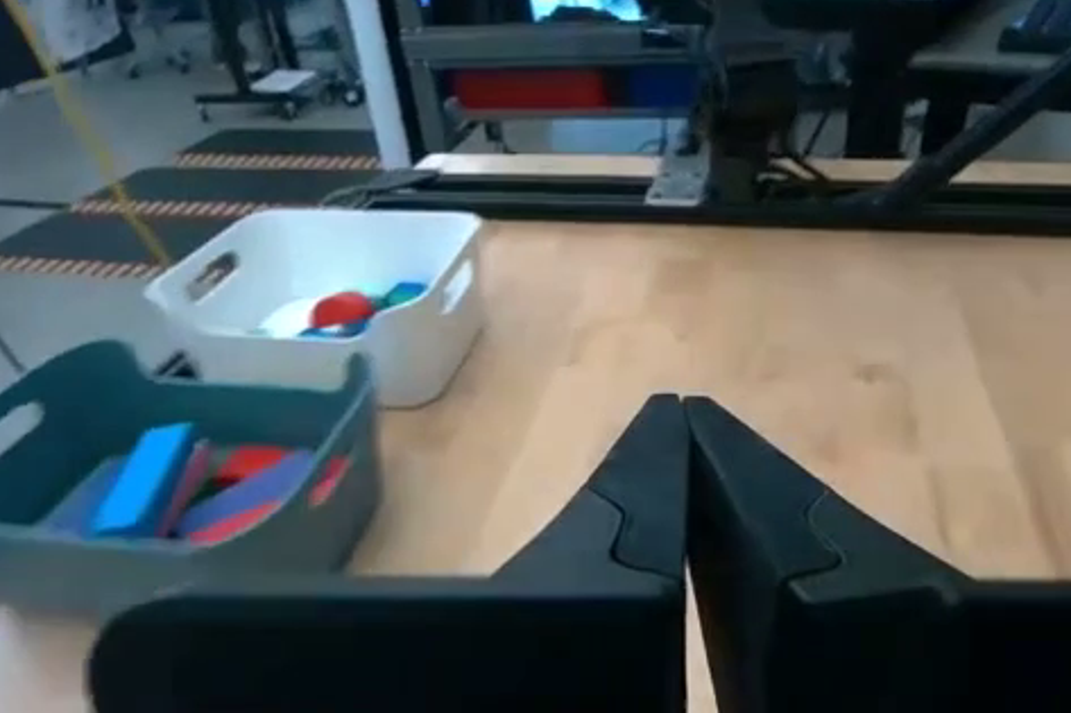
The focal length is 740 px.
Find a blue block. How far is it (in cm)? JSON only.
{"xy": [136, 505], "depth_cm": 35.8}
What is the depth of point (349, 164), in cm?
341.2
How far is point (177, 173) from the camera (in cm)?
343.4
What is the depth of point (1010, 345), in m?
0.501
